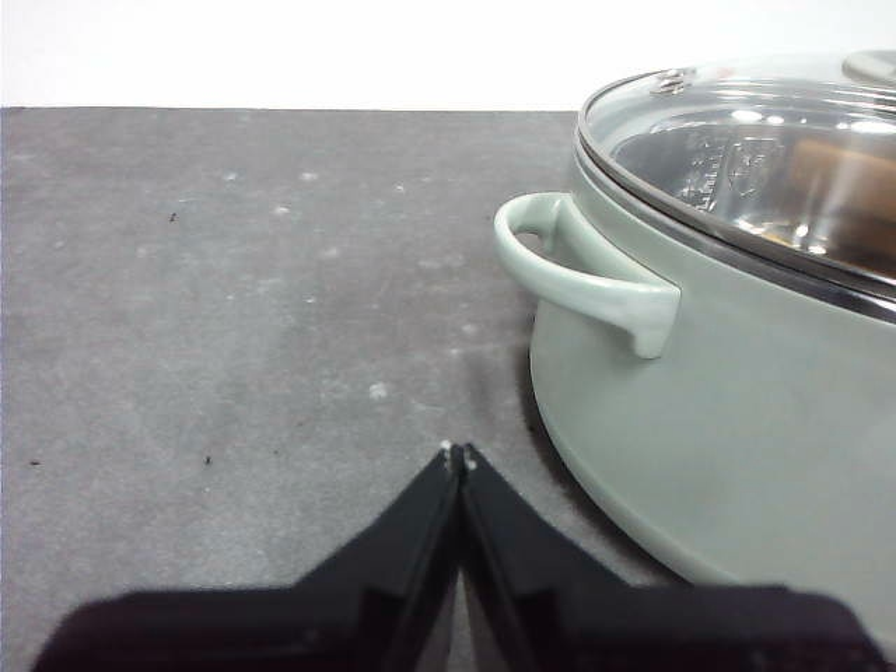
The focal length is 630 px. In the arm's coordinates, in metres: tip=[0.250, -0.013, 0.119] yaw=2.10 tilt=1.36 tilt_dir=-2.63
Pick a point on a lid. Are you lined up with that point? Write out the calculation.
Lid: pixel (770, 154)
Spot straight below the gripper: below the picture
Offset right in the picture ~ 0.160 m
Offset up in the picture ~ 0.227 m
Picture right, in the arm's axes = (cos(yaw), sin(yaw)) = (cos(2.10), sin(2.10)) = (-0.505, 0.863)
Picture up, in the arm's axes = (-sin(yaw), cos(yaw)) = (-0.863, -0.505)
Move = offset right * picture right + offset up * picture up = 0.160 * (-0.505, 0.863) + 0.227 * (-0.863, -0.505) = (-0.277, 0.023) m
New position = tip + move = (0.250, -0.013) + (-0.277, 0.023) = (-0.027, 0.010) m
Distance to move = sqrt((-0.277)**2 + 0.023**2) = 0.278 m
Lined up (within 0.02 m)? 0.278 >= 0.02, so no
